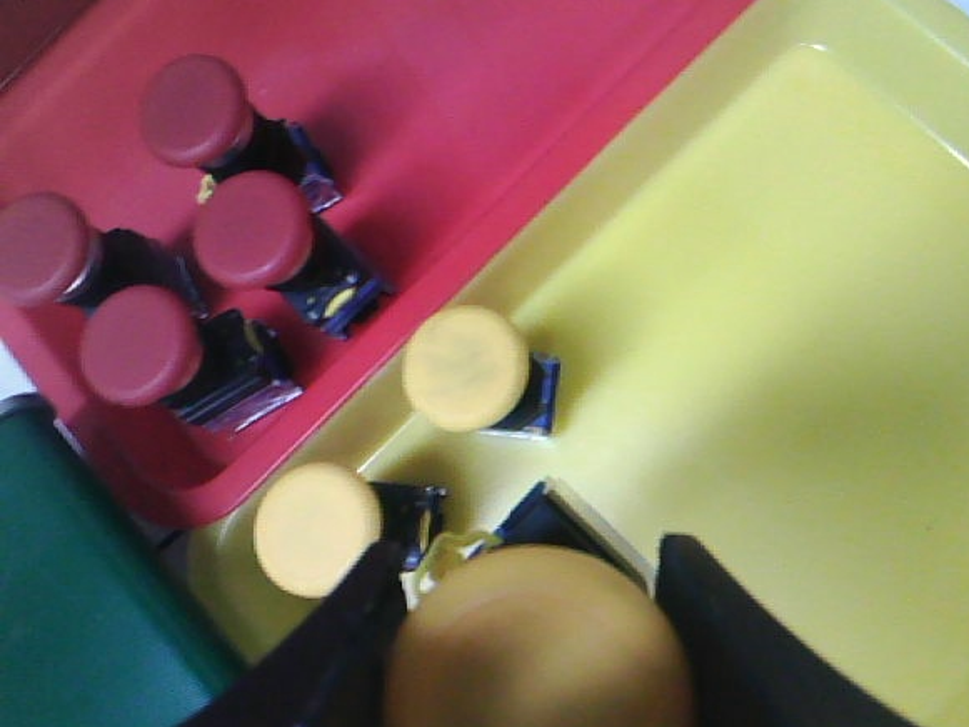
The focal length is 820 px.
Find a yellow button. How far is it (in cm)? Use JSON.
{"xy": [321, 514], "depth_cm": 24.3}
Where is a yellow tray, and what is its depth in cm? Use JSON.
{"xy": [794, 290], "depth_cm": 30.6}
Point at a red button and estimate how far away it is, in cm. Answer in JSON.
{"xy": [142, 352], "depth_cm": 26.1}
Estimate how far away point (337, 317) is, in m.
0.308
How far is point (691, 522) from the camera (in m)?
0.298
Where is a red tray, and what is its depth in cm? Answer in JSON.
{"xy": [454, 110], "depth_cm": 34.2}
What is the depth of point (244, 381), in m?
0.296
